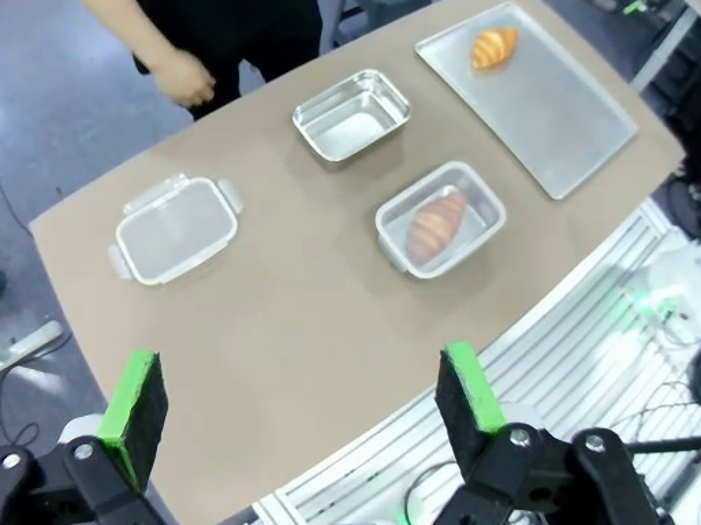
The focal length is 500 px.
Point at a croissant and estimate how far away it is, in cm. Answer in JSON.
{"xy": [495, 44], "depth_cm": 88.6}
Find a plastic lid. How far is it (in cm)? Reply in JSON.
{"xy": [179, 224], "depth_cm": 79.3}
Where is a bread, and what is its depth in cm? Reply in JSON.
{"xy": [436, 222], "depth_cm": 77.0}
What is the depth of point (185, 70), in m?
0.780
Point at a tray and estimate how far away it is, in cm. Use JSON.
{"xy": [555, 118], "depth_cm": 87.1}
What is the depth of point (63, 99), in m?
1.983
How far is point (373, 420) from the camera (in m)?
0.680
